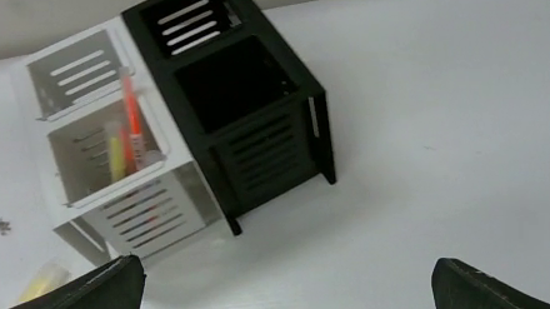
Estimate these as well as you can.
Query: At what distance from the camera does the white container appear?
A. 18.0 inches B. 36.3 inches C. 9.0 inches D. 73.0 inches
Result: A
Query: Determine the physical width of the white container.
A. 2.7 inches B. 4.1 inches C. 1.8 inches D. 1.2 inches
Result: B
